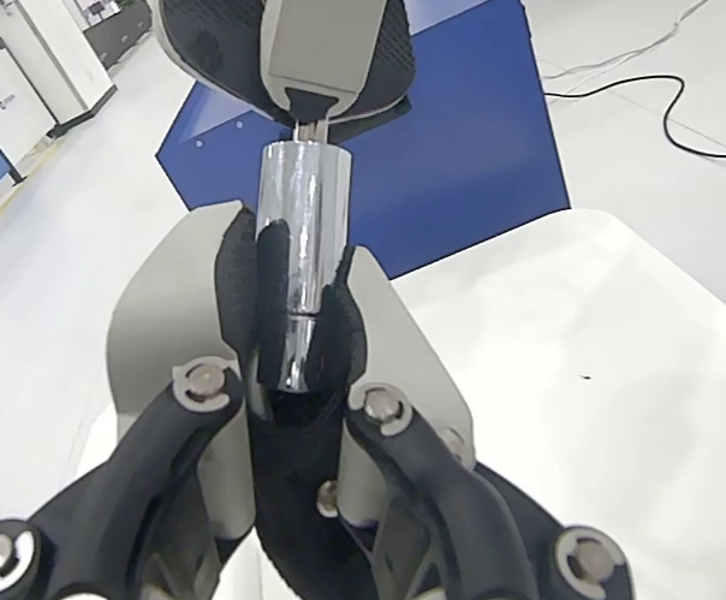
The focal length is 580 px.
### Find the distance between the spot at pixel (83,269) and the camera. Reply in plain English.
Looking through the camera, the spot at pixel (83,269) is about 2.659 meters away.

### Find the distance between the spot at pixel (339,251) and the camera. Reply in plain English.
Looking through the camera, the spot at pixel (339,251) is about 0.120 meters away.

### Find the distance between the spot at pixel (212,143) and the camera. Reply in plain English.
Looking through the camera, the spot at pixel (212,143) is about 0.602 meters away.

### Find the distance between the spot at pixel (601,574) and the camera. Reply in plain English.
Looking through the camera, the spot at pixel (601,574) is about 0.079 meters away.

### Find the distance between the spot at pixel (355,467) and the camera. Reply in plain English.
Looking through the camera, the spot at pixel (355,467) is about 0.092 meters away.

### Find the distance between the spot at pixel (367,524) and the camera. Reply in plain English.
Looking through the camera, the spot at pixel (367,524) is about 0.094 meters away.

